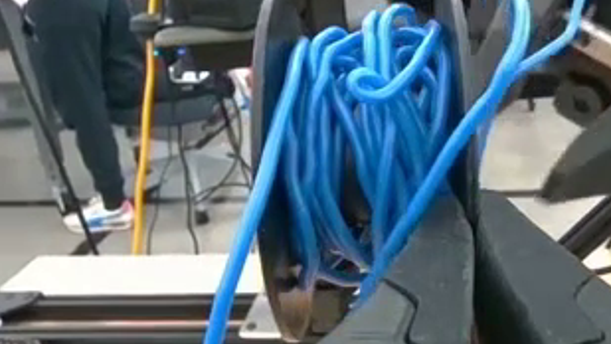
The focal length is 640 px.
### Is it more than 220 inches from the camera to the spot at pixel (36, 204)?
No.

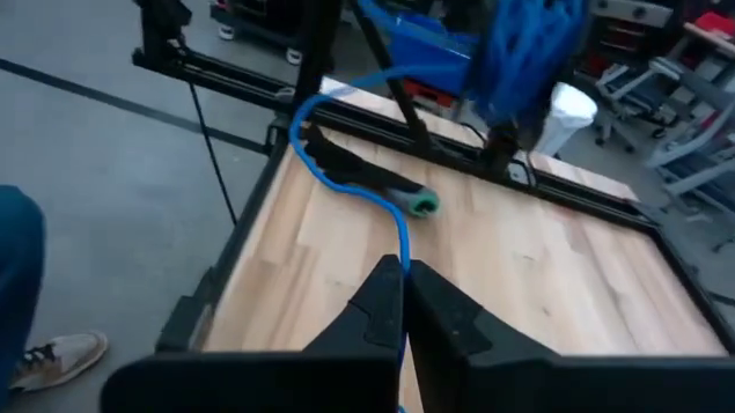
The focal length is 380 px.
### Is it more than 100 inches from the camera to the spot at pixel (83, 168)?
No.

